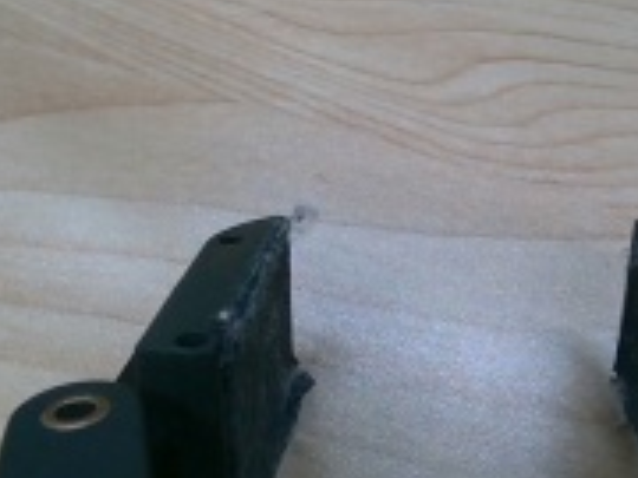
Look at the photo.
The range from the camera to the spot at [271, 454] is 0.089 m.
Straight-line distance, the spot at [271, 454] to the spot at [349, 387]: 0.024 m.
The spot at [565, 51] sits 0.142 m from the camera.
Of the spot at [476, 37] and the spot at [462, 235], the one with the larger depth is the spot at [476, 37].
